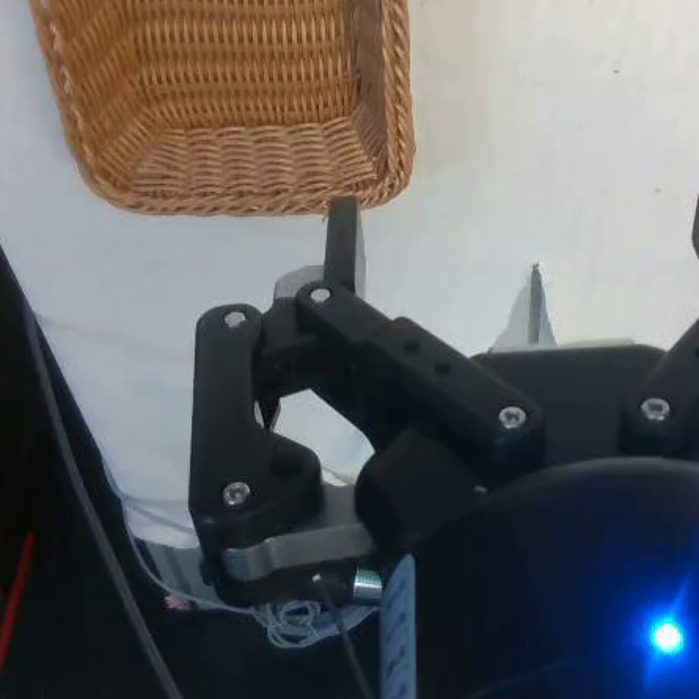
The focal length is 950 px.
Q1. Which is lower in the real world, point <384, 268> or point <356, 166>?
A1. point <384, 268>

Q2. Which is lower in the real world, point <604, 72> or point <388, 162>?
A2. point <604, 72>

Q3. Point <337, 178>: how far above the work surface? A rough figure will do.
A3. approx. 5 cm

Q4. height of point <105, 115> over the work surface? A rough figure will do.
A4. approx. 4 cm

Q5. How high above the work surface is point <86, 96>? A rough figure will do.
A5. approx. 5 cm

